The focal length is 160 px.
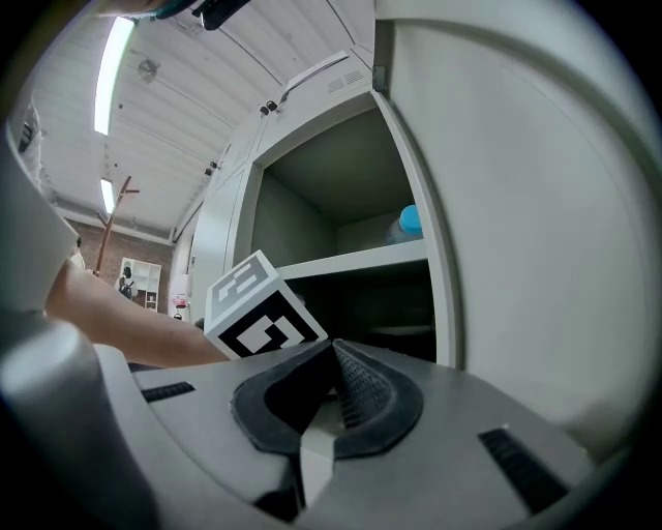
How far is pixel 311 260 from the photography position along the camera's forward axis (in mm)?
433

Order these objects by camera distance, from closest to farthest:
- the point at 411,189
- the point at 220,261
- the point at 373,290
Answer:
the point at 220,261, the point at 411,189, the point at 373,290

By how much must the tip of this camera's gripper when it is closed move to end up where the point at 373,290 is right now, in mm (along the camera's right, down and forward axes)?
(144, 37, 393)

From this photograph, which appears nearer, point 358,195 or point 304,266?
point 304,266

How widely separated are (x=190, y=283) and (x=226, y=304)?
0.38 m

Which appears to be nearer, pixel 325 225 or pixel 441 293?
pixel 441 293

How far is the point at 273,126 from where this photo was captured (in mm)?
258

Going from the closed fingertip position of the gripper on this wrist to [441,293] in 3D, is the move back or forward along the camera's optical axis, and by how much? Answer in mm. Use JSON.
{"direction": "back", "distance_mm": 28}

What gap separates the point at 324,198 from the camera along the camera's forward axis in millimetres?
428

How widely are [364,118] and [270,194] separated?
242 mm

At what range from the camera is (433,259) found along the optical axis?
8.5 centimetres

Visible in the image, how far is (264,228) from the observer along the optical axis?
0.30 meters

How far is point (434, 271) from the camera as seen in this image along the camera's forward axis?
0.275 feet

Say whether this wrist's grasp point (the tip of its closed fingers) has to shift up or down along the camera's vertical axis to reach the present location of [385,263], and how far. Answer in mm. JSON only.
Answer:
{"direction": "up", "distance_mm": 53}

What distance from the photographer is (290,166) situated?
0.30 m

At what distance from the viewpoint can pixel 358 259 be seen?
0.17 metres

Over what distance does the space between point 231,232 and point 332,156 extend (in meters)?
0.24

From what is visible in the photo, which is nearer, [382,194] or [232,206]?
[232,206]

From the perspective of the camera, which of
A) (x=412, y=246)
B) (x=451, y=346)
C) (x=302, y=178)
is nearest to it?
(x=451, y=346)

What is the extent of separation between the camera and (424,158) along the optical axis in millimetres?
100

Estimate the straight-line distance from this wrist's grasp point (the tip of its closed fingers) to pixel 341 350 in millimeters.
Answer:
18

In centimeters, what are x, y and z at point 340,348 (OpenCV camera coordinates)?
(0.6, 5.7, 9.6)

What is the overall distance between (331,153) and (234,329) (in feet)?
1.08

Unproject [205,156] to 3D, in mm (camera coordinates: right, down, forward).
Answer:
(-1684, -1410, 1489)

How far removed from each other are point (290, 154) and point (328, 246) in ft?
1.03

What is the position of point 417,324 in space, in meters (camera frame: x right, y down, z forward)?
(0.252, 0.183, 0.413)

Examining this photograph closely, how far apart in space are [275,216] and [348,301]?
36.4 cm
